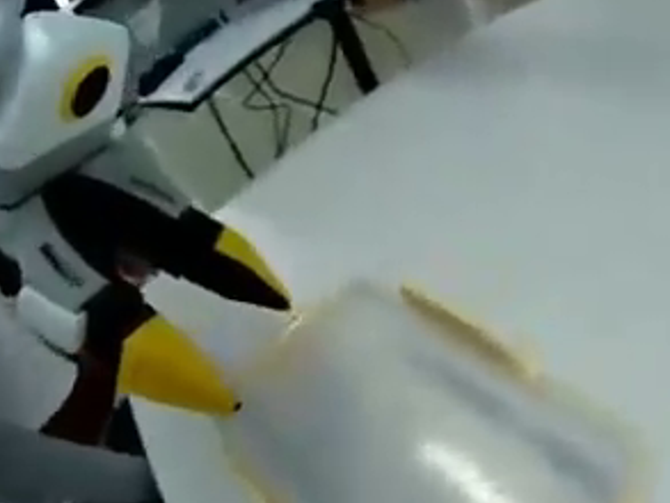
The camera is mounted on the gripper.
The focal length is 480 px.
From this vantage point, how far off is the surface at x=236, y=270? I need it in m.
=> roughly 0.223 m
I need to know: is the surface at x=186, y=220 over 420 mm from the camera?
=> no
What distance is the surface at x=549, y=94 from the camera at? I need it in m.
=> roughly 0.425 m
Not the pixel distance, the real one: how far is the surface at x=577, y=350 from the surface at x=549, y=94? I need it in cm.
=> roughly 30.1 cm
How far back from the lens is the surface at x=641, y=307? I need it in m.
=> roughly 0.220 m
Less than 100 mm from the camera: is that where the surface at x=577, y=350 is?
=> no
